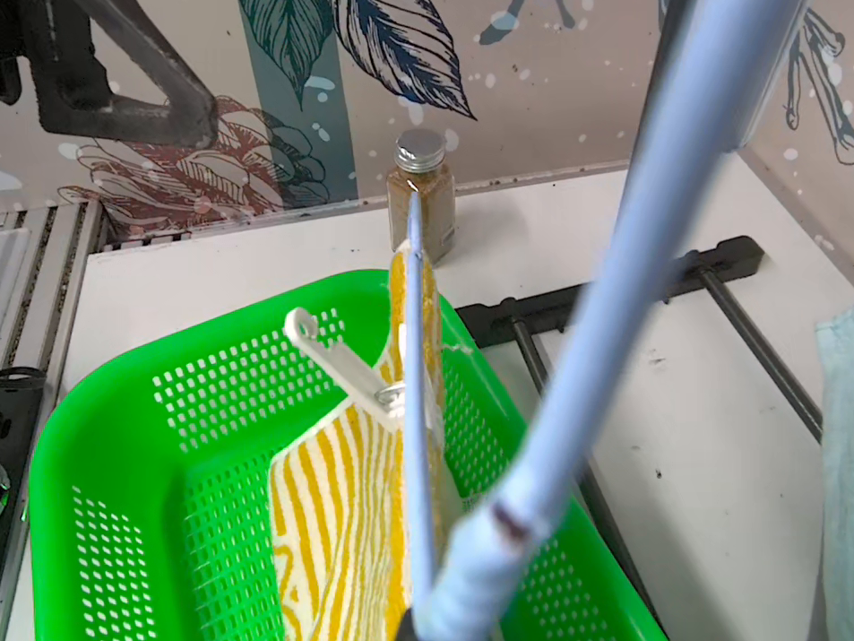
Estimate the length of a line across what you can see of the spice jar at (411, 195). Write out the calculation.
Real span ≈ 5.8 cm
Edges: (388, 196), (454, 194)
Span in the image = √((454 - 388)² + (196 - 194)²) = 66 px
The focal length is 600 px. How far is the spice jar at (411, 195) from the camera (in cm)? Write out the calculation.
Depth = focal length × real span / span in the image = 600 × 5.8 / 66 = 52.7 cm
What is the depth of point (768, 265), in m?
0.583
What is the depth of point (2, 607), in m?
0.389
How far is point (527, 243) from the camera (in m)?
0.602
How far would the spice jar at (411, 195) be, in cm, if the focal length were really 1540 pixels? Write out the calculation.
Depth = focal length × real span / span in the image = 1540 × 5.8 / 66 = 135.3 cm
